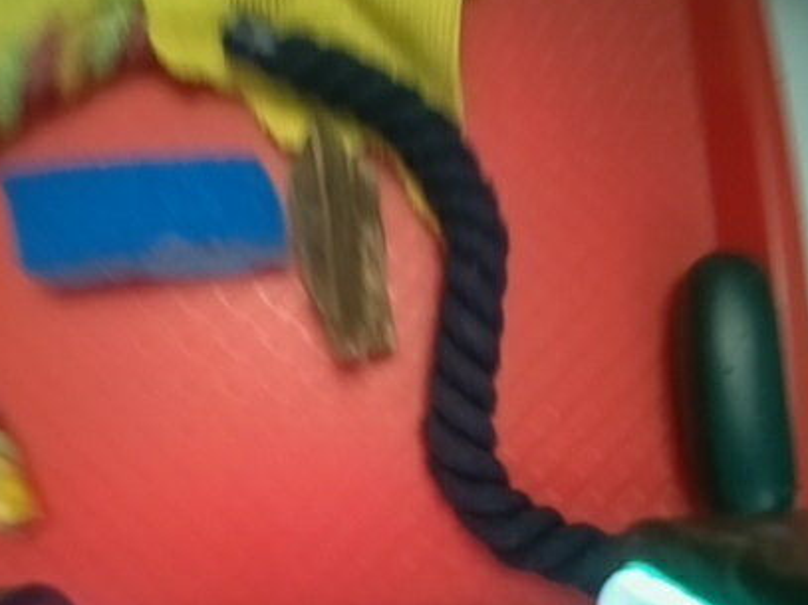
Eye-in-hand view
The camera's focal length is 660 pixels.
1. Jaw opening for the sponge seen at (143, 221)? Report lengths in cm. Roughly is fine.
The sponge seen at (143, 221): about 3 centimeters.
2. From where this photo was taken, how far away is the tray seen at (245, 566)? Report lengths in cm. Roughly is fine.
I'd estimate 17 centimeters.
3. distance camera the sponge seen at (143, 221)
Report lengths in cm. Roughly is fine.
16 centimeters or so.
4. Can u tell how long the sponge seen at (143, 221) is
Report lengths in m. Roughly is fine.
I'd say 0.07 meters.
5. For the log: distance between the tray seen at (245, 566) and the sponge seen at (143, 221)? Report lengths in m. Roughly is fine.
Approximately 0.09 meters.
